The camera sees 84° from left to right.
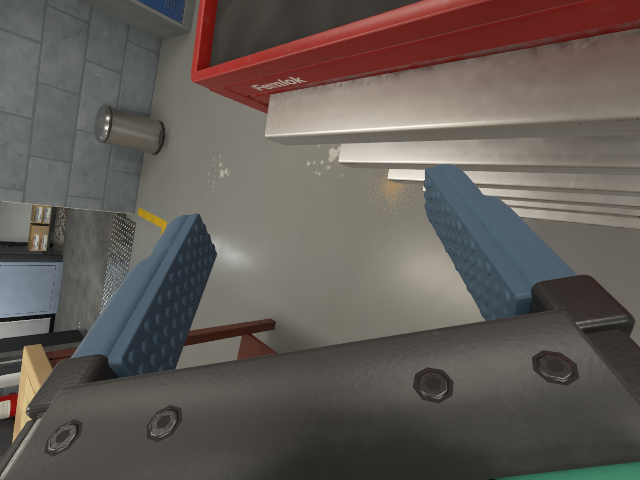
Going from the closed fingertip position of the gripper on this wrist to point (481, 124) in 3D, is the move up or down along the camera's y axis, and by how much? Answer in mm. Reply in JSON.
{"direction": "up", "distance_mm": 47}

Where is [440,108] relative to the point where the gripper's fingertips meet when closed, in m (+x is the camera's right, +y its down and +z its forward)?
(0.065, -0.060, 0.064)

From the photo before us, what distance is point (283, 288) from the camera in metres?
1.609

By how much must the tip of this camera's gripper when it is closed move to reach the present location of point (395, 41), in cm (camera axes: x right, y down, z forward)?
(3.8, -8.6, 4.9)

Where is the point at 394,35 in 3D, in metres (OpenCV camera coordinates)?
(0.035, -0.095, 0.165)

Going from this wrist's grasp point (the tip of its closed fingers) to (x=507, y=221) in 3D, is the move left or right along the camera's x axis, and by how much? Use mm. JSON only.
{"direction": "right", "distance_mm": 44}

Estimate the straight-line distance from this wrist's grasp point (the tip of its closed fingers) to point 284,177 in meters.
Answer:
1.555

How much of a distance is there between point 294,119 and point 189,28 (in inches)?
100.41

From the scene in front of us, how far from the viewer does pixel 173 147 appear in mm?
2395

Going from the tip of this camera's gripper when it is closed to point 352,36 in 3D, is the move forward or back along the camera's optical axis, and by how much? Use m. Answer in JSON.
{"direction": "forward", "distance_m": 0.052}

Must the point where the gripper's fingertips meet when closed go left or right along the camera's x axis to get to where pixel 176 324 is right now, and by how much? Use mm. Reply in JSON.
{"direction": "left", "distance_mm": 35}

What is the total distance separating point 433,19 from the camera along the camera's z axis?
148 millimetres

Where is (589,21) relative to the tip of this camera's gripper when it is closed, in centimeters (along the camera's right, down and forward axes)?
(10.4, -7.4, 1.4)

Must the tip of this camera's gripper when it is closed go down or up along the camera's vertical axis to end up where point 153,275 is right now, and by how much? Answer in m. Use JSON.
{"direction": "down", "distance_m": 0.018}

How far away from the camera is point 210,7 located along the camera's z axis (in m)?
0.274

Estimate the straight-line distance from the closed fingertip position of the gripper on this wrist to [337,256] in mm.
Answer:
1294

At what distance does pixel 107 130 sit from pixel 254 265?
4.541 ft

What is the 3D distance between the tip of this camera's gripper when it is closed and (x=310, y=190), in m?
1.422

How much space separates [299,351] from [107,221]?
365.9 cm

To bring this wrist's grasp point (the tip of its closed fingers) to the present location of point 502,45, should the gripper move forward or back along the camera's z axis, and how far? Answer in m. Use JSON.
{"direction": "forward", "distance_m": 0.039}
